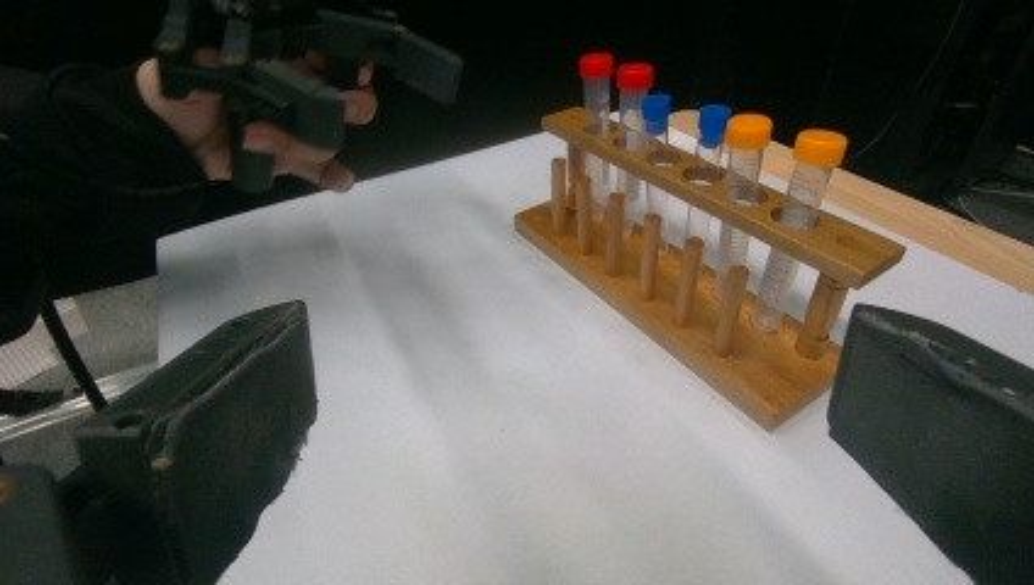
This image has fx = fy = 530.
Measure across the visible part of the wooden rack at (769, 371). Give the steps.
Actual size: about 19.5 cm
Opposite edges: (551, 196), (828, 334)
Size in the image = sqrt((828 - 551)^2 + (334 - 196)^2) = 309 px
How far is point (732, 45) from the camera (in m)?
1.45
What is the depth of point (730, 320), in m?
0.27
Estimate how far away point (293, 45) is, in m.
0.27
